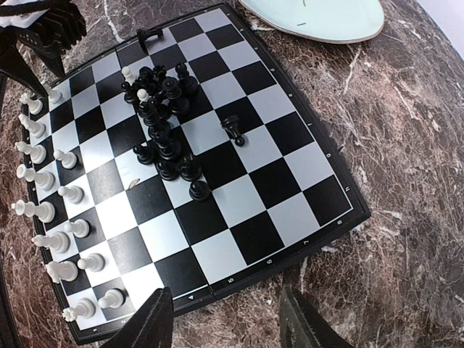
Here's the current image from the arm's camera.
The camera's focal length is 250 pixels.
To be level with the small white pawn seen at x=84, y=309, the gripper must still advance 0.034 metres.
To be level with the board seen at x=286, y=197, the gripper must still advance 0.098 metres.
To line up with the board seen at x=286, y=197, the gripper must shift right.
